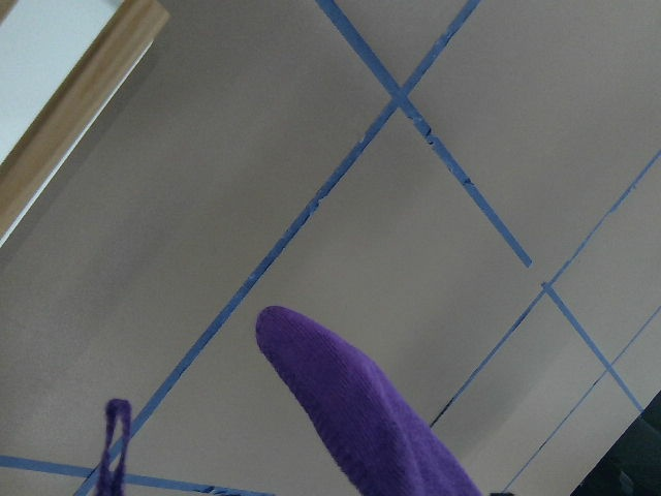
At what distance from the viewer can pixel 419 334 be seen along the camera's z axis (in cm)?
54.7

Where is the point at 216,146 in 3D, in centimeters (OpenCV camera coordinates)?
(-7.7, -7.1, 32.4)

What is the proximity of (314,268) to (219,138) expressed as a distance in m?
0.146

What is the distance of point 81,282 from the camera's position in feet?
1.046

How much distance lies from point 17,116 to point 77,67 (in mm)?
111

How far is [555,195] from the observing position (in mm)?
560

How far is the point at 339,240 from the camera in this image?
0.419 m

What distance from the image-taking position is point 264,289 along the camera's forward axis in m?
0.402

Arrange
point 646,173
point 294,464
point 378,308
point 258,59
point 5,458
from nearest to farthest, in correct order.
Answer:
point 258,59, point 5,458, point 378,308, point 294,464, point 646,173

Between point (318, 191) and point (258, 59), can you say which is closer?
point (258, 59)

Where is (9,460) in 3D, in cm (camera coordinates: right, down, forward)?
(-23.7, 15.4, 35.1)

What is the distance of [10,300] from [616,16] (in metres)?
0.576

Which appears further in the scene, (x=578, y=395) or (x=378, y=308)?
(x=578, y=395)

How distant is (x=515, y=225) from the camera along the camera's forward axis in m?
0.546

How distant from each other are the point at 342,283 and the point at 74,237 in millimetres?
227

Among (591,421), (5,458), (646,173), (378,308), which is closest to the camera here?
(5,458)

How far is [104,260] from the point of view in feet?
1.053

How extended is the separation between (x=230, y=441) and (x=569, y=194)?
1.545 ft

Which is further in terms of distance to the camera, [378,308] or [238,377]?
[378,308]

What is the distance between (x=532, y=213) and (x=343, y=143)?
0.286 meters

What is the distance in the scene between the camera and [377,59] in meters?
0.357

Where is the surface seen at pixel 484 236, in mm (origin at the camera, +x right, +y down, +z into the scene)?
(168, -16, 525)

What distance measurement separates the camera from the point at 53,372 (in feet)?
1.107
